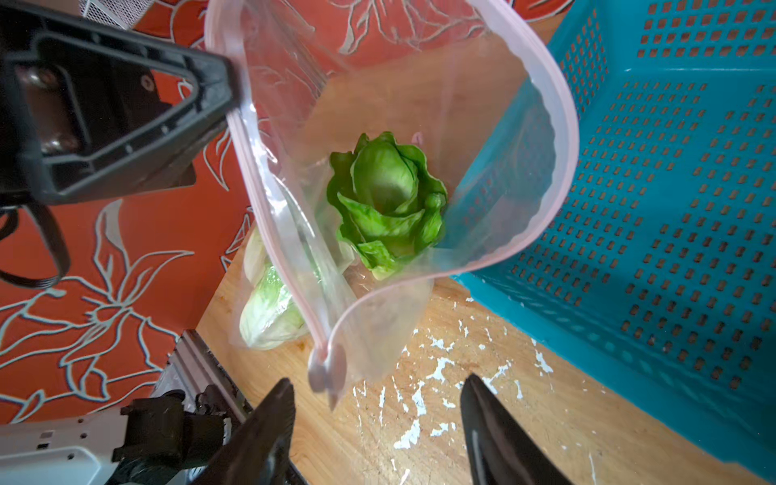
Input: What is the lateral distance, with direction, from the gripper tips to the teal basket @ 642,285?
Output: right 23.3 centimetres
Input: Advance the TCP 10 centimetres along its approach direction: would it remain short of the teal basket @ 642,285?
Output: yes
